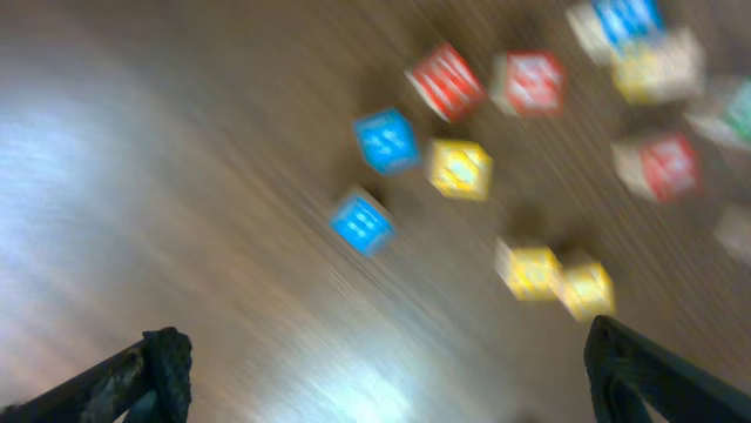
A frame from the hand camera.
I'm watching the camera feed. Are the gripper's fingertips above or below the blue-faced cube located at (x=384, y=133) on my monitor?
Below

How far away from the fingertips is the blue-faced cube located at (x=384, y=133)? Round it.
Roughly 17cm

